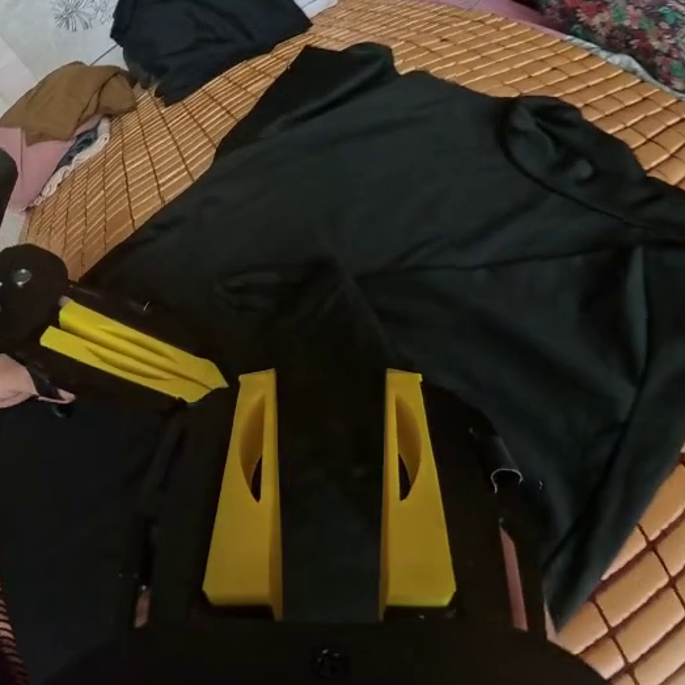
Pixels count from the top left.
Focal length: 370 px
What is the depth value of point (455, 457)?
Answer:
Roughly 3.2 in.
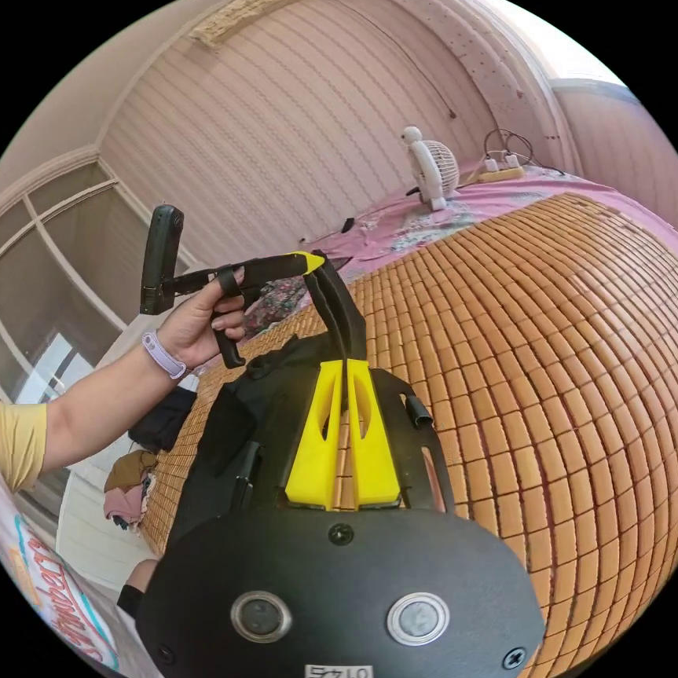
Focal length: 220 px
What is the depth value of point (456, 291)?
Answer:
Roughly 13.5 in.
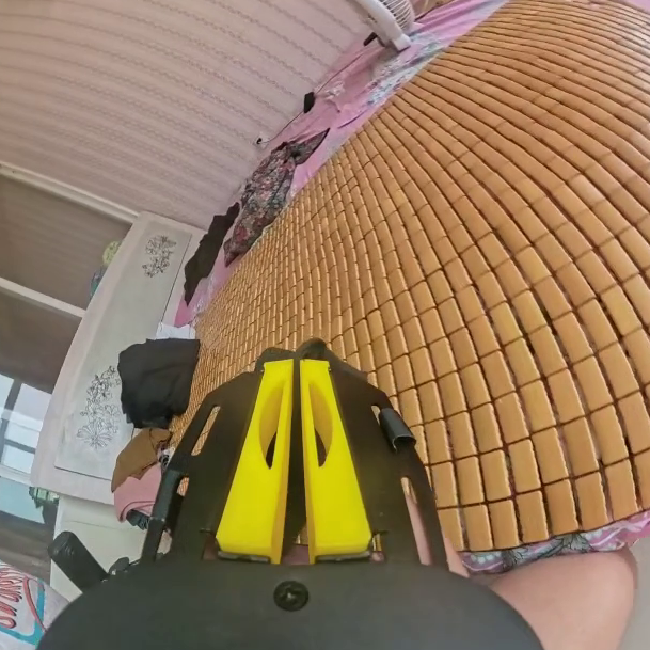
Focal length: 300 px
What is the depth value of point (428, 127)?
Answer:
Roughly 17.4 in.
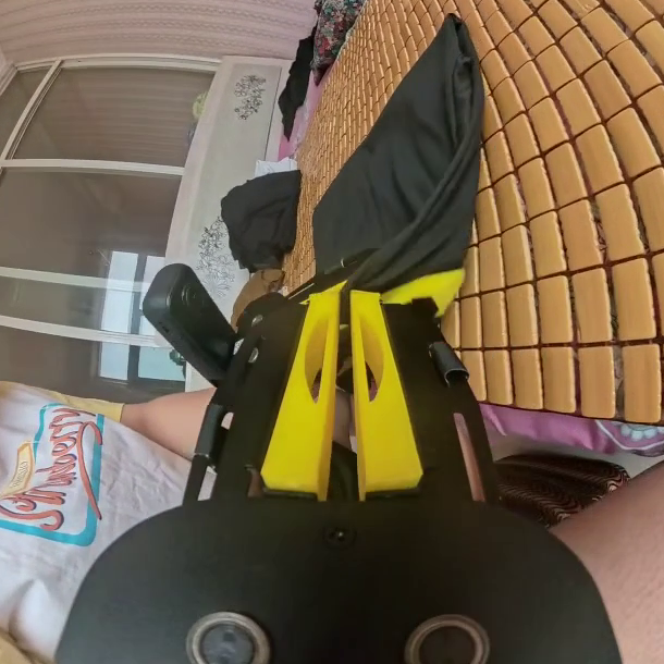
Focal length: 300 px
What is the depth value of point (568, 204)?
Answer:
Roughly 5.1 in.
